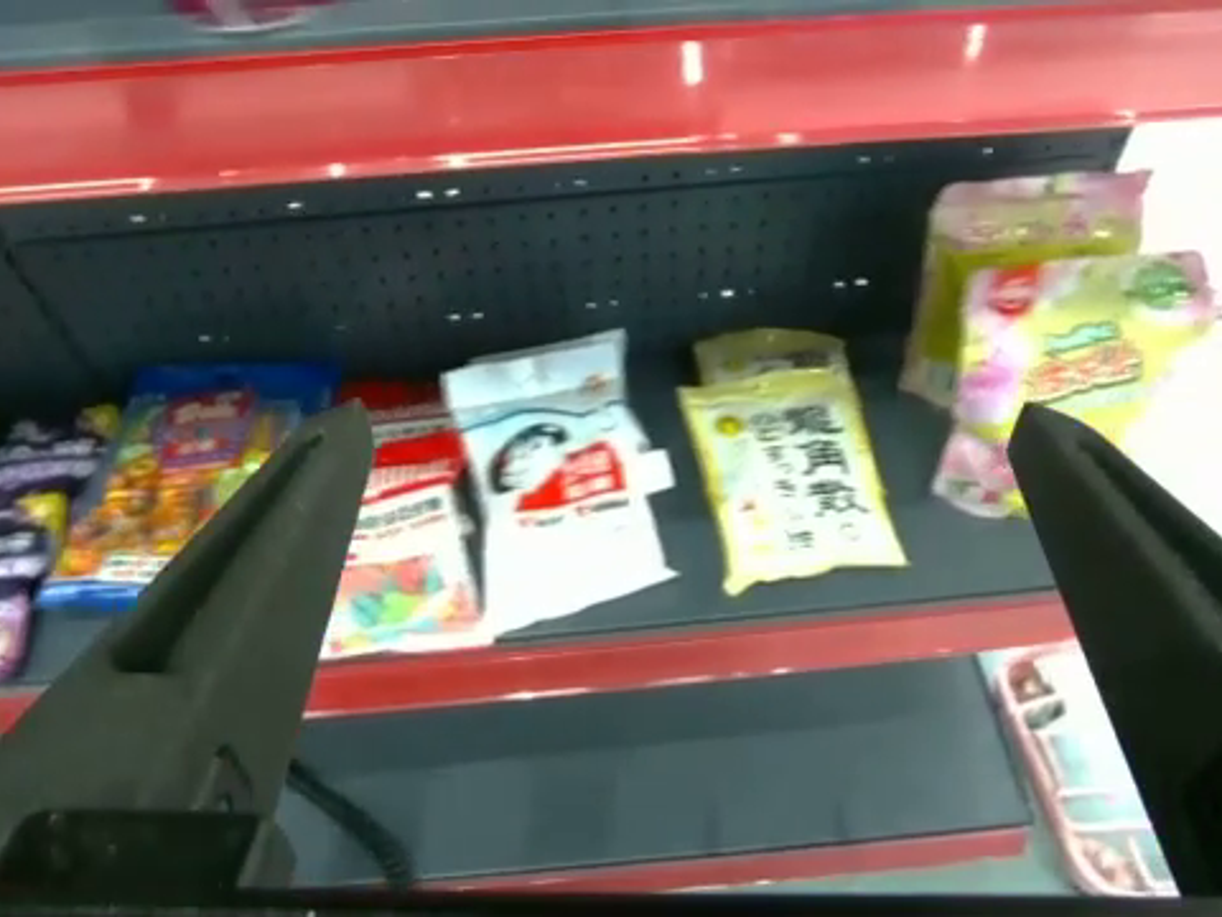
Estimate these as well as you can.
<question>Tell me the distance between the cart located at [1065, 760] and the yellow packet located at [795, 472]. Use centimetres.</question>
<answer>58.2 cm.</answer>
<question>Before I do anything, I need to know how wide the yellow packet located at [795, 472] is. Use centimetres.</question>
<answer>13.4 cm.</answer>
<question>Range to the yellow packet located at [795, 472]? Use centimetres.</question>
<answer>65.1 cm.</answer>
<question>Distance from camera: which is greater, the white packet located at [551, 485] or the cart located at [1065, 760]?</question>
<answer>The cart.</answer>
